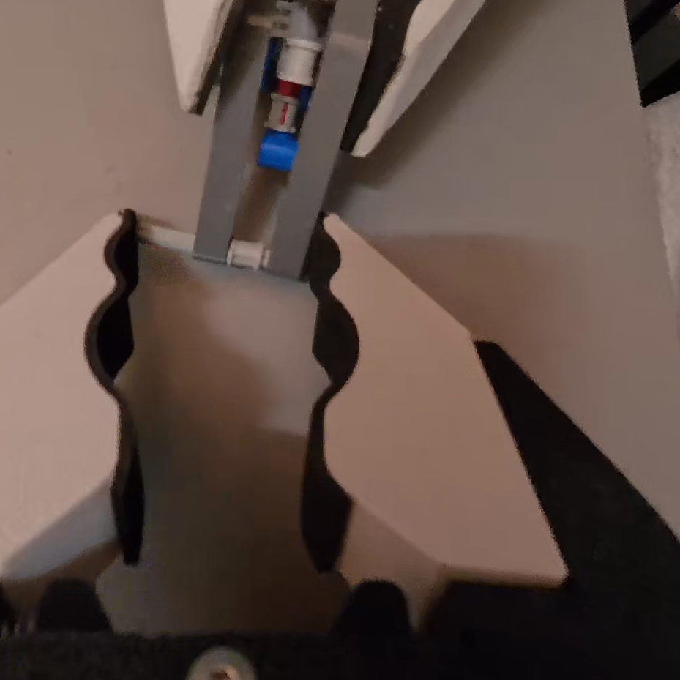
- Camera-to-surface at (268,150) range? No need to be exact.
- Roughly 12 cm.
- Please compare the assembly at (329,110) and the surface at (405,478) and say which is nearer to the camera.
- The surface at (405,478) is the nearer one.
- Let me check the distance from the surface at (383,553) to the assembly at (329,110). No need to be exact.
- Approximately 8 cm.
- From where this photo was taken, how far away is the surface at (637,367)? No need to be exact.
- It's 16 cm away.
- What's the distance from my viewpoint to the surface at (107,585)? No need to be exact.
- About 13 cm.
